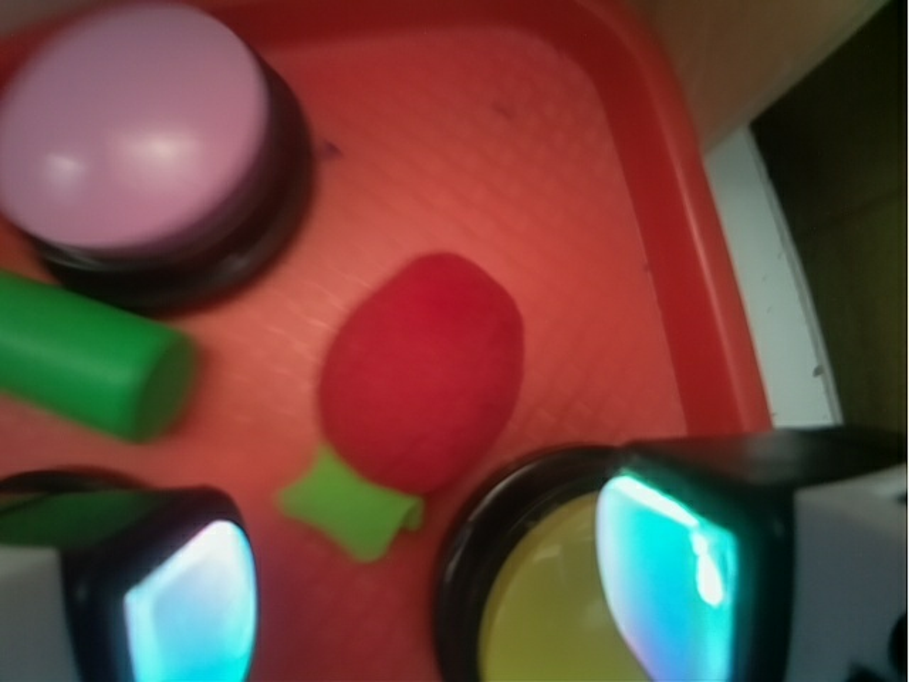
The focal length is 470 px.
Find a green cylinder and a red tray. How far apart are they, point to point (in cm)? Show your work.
Green cylinder: at (95, 363), depth ≈ 10.1 cm
Red tray: at (509, 134), depth ≈ 14.8 cm
Difference in the image plane ≈ 12.3 cm
Depth difference = 14.8 − 10.1 = 4.7 cm
Straight-line distance = √(difference in the image plane² + depth difference²) = √(12.3² + 4.7²) = 13.2 cm
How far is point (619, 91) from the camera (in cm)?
14.7
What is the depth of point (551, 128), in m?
0.15
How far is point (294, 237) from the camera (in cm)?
13.6
